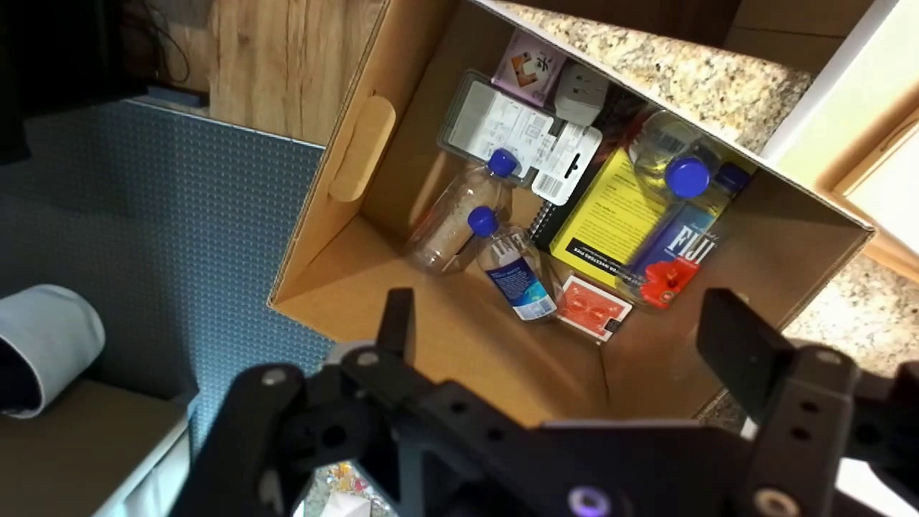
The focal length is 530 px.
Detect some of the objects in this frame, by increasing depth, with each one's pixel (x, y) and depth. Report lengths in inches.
- clear plastic bottle: [670, 156]; 17.8 in
- purple box: [529, 67]; 21.0 in
- white power adapter: [580, 95]; 21.9 in
- Fiji water bottle: [673, 254]; 22.1 in
- yellow book: [612, 221]; 24.5 in
- clear plastic bottle: [506, 253]; 25.2 in
- cardboard box: [383, 164]; 26.6 in
- clear plastic bottle: [441, 243]; 27.3 in
- red playing card box: [598, 313]; 27.5 in
- white cylindrical container: [54, 330]; 70.2 in
- cardboard box: [98, 446]; 70.4 in

